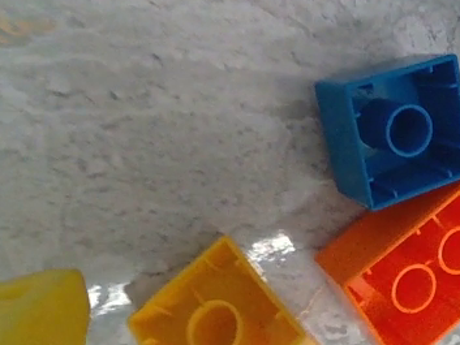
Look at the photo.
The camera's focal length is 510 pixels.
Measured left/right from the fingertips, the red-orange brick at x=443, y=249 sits 4 cm to the right.
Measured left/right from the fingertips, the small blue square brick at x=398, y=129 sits 3 cm to the right.
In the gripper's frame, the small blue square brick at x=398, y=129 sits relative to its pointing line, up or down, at 1 cm up.
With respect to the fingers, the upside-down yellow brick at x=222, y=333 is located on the left.
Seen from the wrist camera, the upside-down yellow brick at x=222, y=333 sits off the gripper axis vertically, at 3 cm down.
